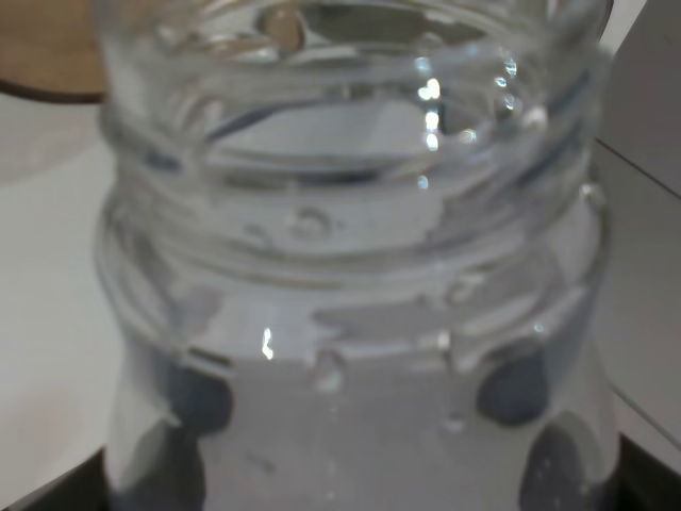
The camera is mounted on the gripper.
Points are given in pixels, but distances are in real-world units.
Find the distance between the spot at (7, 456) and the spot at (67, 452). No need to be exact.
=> approx. 40 millimetres
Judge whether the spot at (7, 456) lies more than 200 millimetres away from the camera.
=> yes
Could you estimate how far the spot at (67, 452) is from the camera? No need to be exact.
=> approx. 408 millimetres
